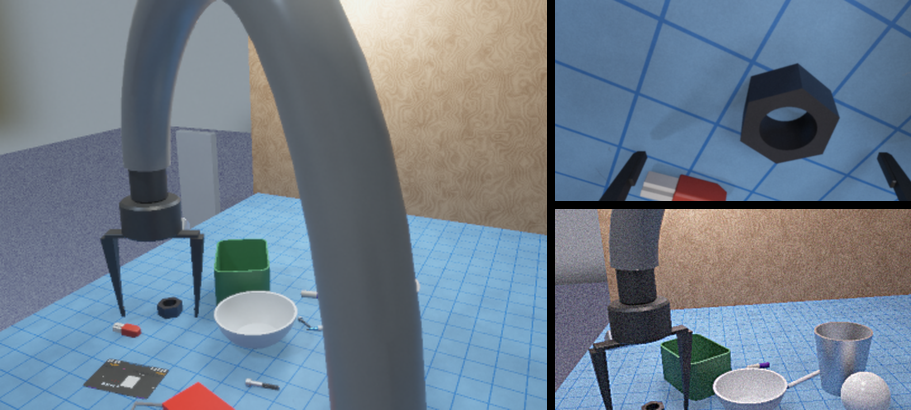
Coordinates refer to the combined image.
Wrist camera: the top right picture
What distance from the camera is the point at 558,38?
107 millimetres

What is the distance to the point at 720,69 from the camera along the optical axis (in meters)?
0.108

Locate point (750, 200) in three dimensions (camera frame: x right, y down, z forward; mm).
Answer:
(10, 54, 156)

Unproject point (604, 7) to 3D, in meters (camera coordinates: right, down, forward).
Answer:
(-0.043, -0.031, 0.098)

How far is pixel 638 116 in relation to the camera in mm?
126

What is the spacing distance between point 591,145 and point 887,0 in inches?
5.45

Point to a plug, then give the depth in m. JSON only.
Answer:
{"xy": [685, 194], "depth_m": 0.138}

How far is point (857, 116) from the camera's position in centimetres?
11.5

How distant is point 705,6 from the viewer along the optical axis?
0.094m

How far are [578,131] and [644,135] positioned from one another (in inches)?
1.16

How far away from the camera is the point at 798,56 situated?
10.1cm

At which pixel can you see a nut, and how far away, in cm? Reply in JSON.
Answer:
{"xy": [794, 132], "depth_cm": 11.3}

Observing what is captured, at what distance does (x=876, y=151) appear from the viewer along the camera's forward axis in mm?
126

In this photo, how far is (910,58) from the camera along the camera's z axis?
0.097 m
